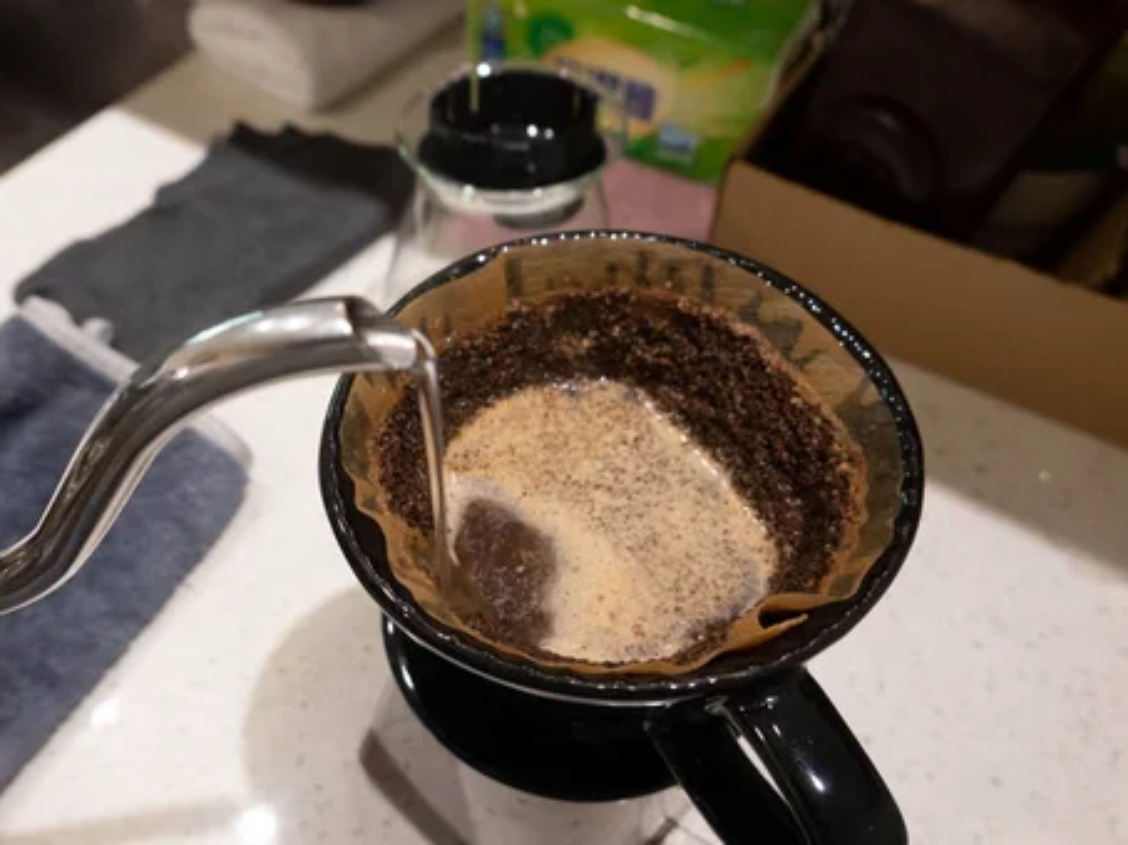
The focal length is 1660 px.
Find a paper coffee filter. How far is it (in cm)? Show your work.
Pixel: (674, 277)
Edges: (361, 376), (898, 446)
Size in pixels = √((898 − 361)² + (446 − 376)²) = 542 px
Physical size ≈ 12.2 cm
Depth = focal length × physical size / size in pixels = 1660 × 12.2 / 542 = 37.4 cm
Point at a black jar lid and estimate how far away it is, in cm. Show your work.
Pixel: (513, 130)
Edges: (423, 135), (597, 127)
Size in pixels = √((597 − 423)² + (135 − 127)²) = 174 px
Physical size ≈ 4.9 cm
Depth = focal length × physical size / size in pixels = 1660 × 4.9 / 174 = 46.7 cm
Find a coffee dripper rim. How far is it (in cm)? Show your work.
Pixel: (634, 687)
Edges: (346, 552), (923, 488)
Size in pixels = √((923 − 346)² + (552 − 488)²) = 581 px
Physical size ≈ 11.3 cm
Depth = focal length × physical size / size in pixels = 1660 × 11.3 / 581 = 32.3 cm
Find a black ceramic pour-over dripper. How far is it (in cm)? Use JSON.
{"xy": [739, 694], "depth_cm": 31.9}
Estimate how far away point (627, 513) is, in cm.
38.9
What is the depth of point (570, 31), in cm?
53.8
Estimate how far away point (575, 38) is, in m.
0.540
